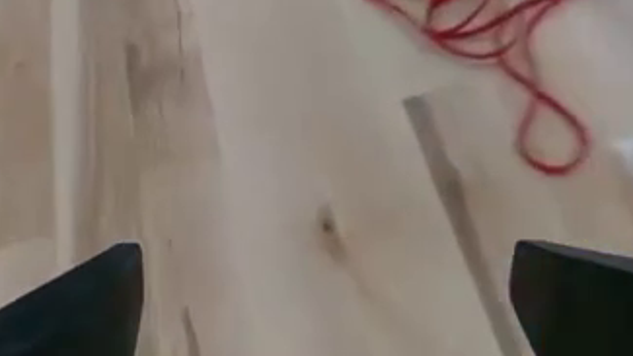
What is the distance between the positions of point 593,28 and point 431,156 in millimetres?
104

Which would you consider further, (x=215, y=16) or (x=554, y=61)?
(x=215, y=16)

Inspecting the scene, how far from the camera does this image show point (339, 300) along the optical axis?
26.4 centimetres

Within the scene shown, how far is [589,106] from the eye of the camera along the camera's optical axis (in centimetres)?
29.1

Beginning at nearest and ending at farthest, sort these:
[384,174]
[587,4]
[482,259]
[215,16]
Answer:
[482,259] → [384,174] → [587,4] → [215,16]

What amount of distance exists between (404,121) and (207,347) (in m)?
0.135

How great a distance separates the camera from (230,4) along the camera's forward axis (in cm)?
35.2

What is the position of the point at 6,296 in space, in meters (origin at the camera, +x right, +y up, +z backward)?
(-0.145, -0.055, -0.284)

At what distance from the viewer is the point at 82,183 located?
0.308m

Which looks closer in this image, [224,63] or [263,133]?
[263,133]

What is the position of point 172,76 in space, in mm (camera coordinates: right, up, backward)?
(-78, 55, -333)

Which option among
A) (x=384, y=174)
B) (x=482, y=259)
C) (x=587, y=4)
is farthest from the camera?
(x=587, y=4)

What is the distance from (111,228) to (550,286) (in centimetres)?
23.7

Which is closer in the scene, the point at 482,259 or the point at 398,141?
the point at 482,259

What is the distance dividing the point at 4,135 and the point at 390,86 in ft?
0.681

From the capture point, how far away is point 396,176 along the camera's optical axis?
0.287 metres

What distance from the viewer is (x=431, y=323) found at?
0.837 feet

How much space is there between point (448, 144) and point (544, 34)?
0.077 metres

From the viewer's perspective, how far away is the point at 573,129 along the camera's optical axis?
28.7 cm

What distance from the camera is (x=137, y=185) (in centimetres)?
30.4

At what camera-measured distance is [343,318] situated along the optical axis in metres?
0.261

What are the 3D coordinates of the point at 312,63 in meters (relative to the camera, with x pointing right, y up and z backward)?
(-0.003, 0.059, -0.324)
